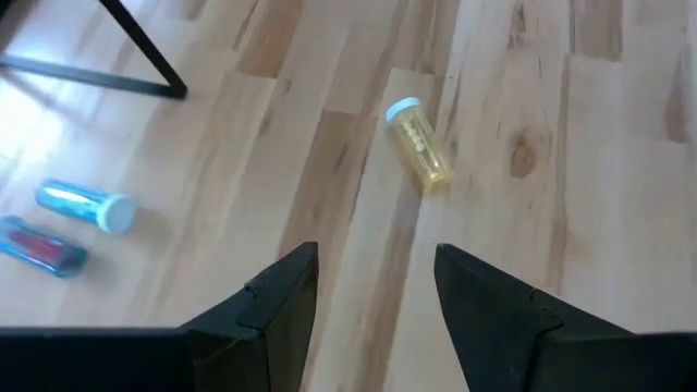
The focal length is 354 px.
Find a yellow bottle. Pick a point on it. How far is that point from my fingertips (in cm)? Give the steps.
Where the fingertips would meet: at (383, 260), depth ≈ 11.0 cm
Yellow bottle: at (419, 147), depth ≈ 24.8 cm
Ahead = object depth − fingertip depth = 24.8 − 11.0 = 13.8 cm
Right of the fingertips ≈ 3.8 cm
Down from the fingertips ≈ -5.5 cm
Total distance = √(ahead² + right² + down²) = √(13.8² + 3.8² + (-5.5)²) = 15.3 cm
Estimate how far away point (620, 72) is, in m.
0.267
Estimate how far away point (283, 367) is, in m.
0.067
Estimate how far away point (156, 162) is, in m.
0.261
